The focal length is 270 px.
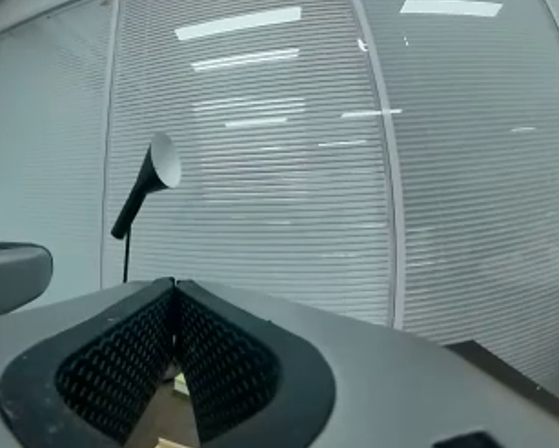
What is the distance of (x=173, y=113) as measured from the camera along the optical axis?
92.7 centimetres

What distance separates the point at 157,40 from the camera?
90.5 cm

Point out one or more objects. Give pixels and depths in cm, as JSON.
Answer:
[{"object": "black lamp", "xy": [146, 184], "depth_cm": 64.1}]

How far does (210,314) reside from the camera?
92 mm

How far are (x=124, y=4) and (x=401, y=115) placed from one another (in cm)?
131.5

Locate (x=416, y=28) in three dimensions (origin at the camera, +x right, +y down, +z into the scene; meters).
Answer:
(0.598, -0.702, 0.936)

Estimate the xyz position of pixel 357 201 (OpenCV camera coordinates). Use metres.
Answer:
(0.260, -0.069, 0.964)

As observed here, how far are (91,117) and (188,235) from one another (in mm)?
663

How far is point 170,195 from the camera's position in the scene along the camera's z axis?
3.093 feet

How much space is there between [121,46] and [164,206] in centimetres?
77.0

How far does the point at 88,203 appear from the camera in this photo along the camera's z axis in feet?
3.040

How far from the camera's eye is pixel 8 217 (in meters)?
0.918

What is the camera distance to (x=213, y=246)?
3.137 ft

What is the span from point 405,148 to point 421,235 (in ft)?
0.952

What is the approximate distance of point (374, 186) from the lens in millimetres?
963
